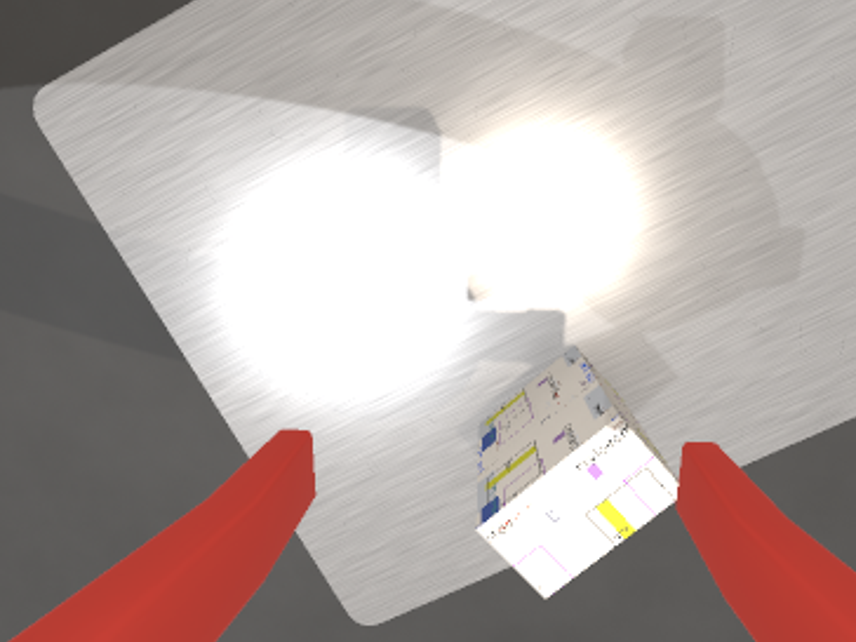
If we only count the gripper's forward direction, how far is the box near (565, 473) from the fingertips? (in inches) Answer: 2
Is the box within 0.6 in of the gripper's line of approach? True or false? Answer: false
